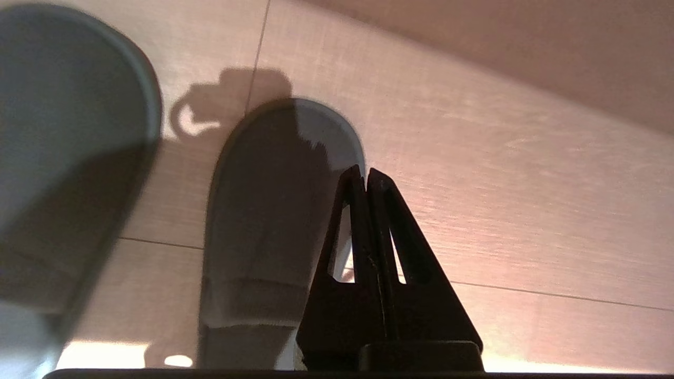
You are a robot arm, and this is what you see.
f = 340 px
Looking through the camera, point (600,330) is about 36.2 centimetres away.
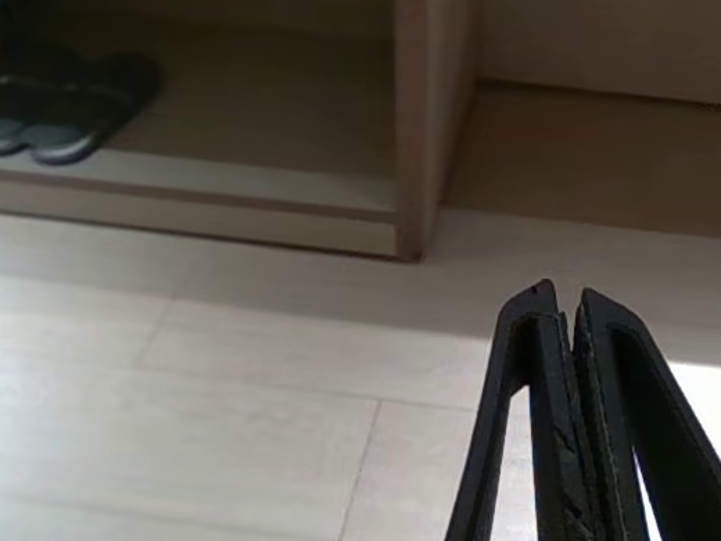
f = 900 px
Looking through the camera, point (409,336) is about 109.2 centimetres away.
